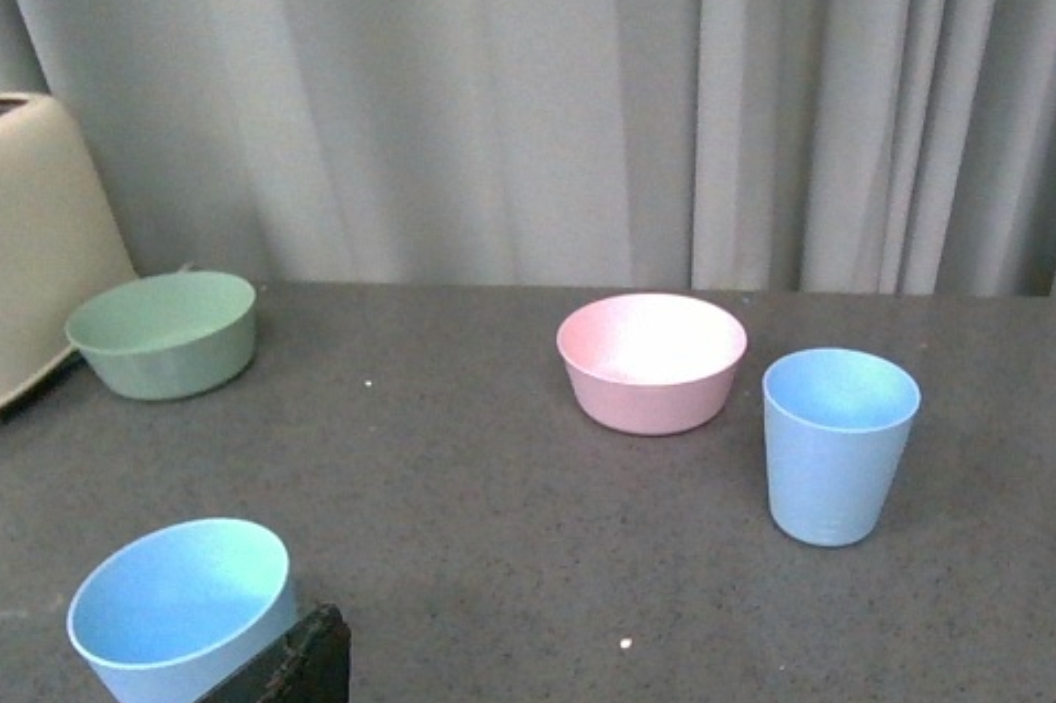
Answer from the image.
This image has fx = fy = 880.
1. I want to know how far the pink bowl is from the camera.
~62.5 cm
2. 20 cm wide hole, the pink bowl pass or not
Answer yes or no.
yes
